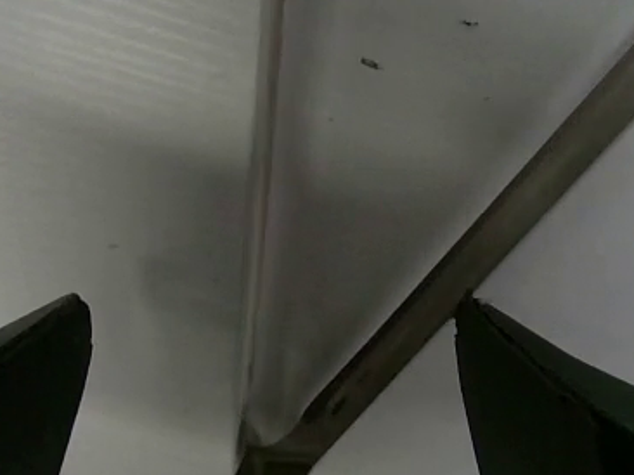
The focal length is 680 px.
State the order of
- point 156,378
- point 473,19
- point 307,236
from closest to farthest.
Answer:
1. point 473,19
2. point 307,236
3. point 156,378

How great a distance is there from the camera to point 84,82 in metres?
0.15

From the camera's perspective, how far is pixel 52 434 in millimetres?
125

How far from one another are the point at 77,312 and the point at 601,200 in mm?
122

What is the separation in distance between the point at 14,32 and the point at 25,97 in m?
0.01

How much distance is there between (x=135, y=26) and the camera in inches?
5.66

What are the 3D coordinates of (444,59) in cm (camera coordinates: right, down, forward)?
(2.7, -3.8, 14.6)

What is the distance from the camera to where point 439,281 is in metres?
0.17

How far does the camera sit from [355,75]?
0.15 meters

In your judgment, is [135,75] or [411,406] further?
[411,406]

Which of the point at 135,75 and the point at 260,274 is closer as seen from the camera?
the point at 135,75

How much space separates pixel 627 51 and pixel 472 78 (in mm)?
33

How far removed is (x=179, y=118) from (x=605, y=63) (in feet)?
0.31

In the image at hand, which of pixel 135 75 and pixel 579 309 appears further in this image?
pixel 579 309

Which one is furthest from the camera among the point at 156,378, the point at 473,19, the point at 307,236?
the point at 156,378

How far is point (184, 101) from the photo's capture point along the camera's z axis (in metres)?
0.15

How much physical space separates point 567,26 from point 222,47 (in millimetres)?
73

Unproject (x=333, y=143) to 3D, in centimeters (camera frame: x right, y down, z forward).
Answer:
(0.4, -2.2, 15.6)

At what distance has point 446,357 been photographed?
18.7 centimetres

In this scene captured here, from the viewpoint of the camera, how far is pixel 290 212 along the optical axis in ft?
0.54

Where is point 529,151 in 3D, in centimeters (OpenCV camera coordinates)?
(4.8, -2.0, 15.6)

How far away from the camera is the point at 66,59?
147 mm

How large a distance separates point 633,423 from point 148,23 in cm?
11.8
